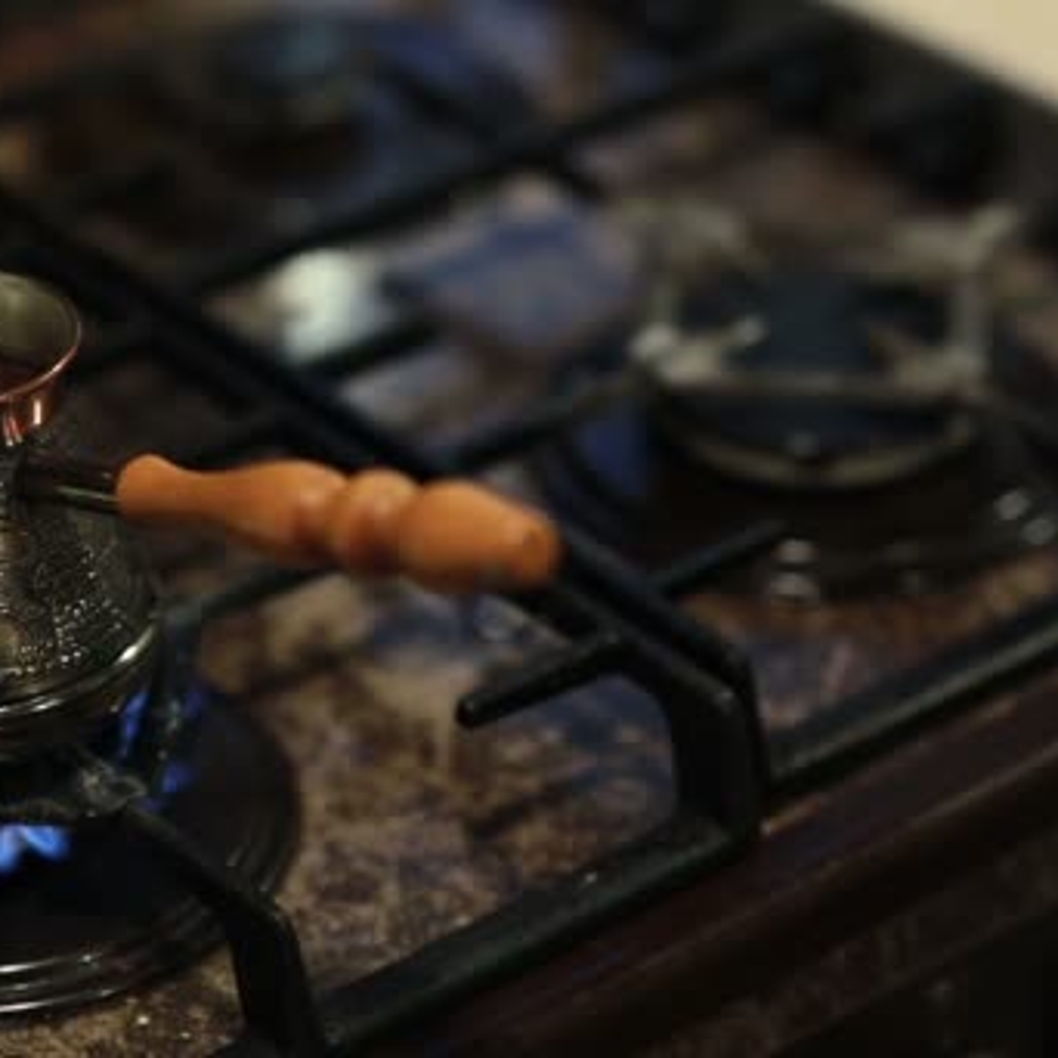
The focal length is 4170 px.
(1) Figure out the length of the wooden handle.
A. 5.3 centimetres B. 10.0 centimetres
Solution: B
